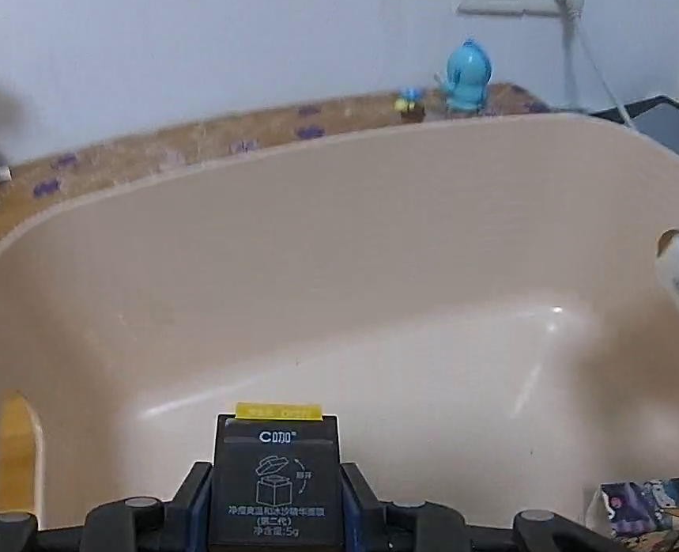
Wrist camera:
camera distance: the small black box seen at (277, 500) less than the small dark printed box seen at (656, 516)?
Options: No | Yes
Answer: Yes
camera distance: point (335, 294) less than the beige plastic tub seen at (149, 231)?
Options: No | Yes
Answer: No
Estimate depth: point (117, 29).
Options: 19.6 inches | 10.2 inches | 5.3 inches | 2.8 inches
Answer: 19.6 inches
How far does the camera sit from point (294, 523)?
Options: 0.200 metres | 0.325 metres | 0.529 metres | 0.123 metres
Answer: 0.123 metres
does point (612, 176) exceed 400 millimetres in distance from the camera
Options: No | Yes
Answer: No
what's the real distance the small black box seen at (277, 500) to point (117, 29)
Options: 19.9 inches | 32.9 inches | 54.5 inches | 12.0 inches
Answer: 19.9 inches
